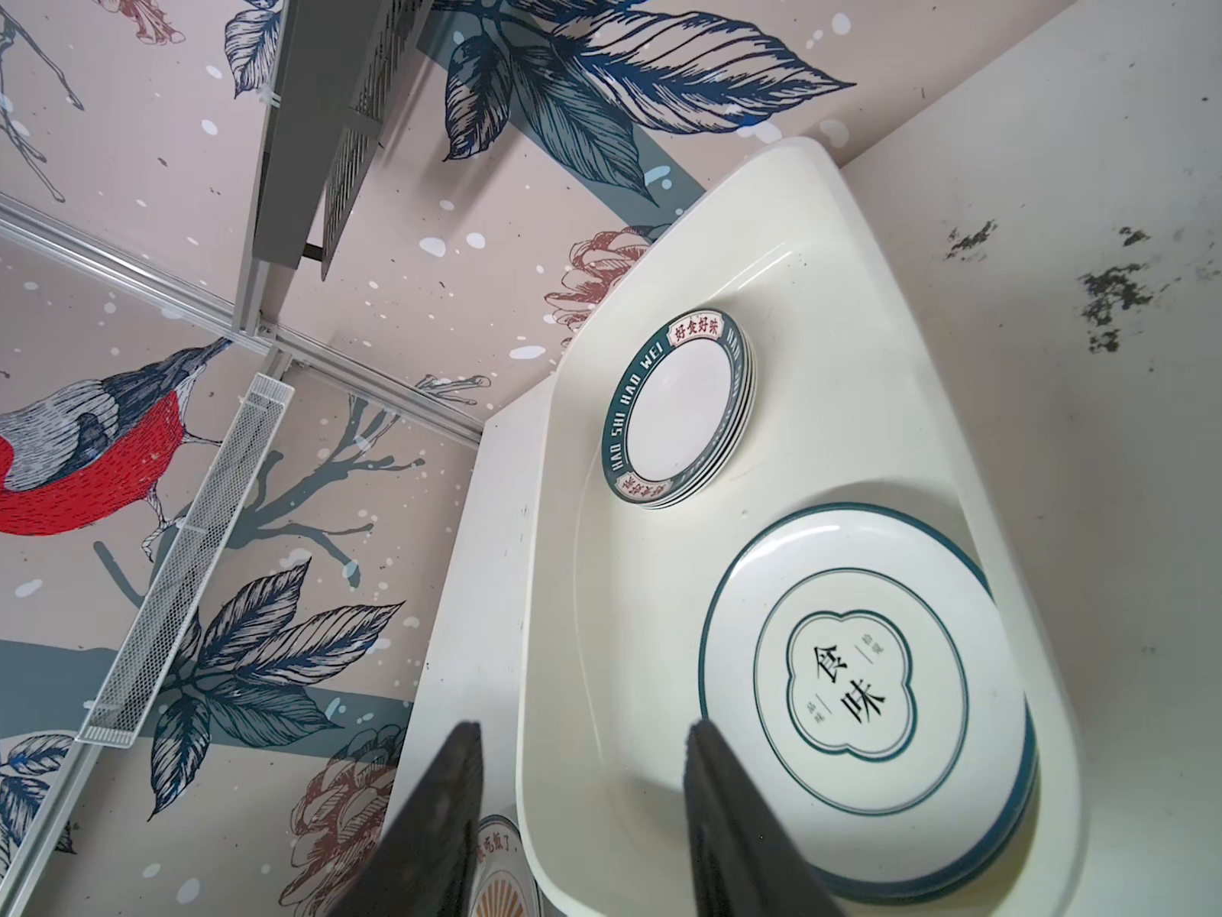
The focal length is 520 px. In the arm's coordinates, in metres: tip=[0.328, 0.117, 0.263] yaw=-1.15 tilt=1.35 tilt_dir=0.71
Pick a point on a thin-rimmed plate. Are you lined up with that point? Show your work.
Thin-rimmed plate: pixel (857, 676)
Spot straight below the gripper: (1035, 847)
Error right in the image ≈ -0.051 m
Error up in the image ≈ 0.078 m
Image right, in the arm's axes = (cos(yaw), sin(yaw)) = (cos(-1.15), sin(-1.15)) = (0.408, -0.913)
Image up, in the arm's axes = (-sin(yaw), cos(yaw)) = (0.913, 0.408)
Move = error right × image right + error up × image up = -0.051 × (0.408, -0.913) + 0.078 × (0.913, 0.408) = (0.050, 0.078) m
New position = tip + move = (0.328, 0.117) + (0.050, 0.078) = (0.378, 0.195) m
Distance to move = √(0.050² + 0.078²) = 0.093 m
Lined up (within 0.02 m)? 0.093 ≥ 0.02, so no
